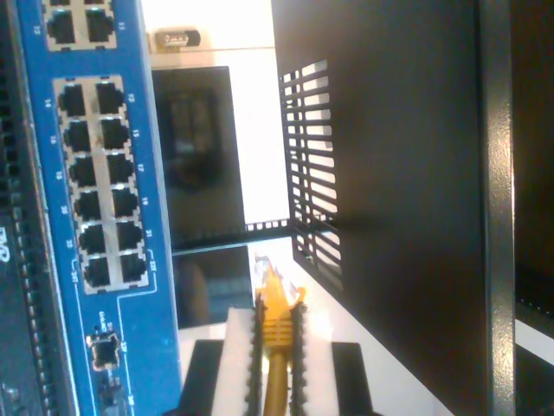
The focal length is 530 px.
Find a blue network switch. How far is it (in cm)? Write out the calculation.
Location: (85, 51)
Endpoints: (49, 213), (164, 196)
Span in the image = √((164 - 49)² + (213 - 196)²) = 116 px
Actual span ≈ 4.5 cm
Depth = focal length × actual span / span in the image = 530 × 4.5 / 116 = 20.6 cm
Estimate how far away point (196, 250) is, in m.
0.975
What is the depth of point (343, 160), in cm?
45.4
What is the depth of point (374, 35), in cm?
36.3
